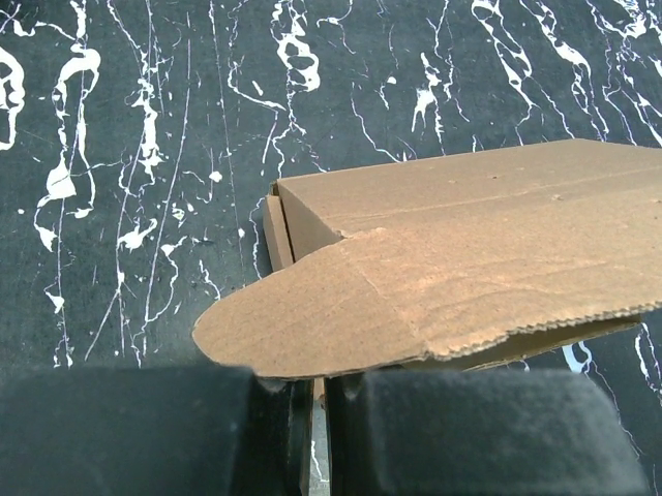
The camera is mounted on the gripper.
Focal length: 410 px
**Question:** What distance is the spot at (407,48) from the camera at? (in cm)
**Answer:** about 28.2 cm

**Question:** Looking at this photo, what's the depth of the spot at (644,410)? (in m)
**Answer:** about 0.251 m

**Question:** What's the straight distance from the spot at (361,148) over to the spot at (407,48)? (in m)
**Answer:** about 0.089 m

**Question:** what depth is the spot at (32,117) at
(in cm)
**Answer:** about 21.7 cm

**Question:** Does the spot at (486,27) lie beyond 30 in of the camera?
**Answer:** no

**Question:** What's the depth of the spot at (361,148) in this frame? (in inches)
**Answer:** about 10.0 in

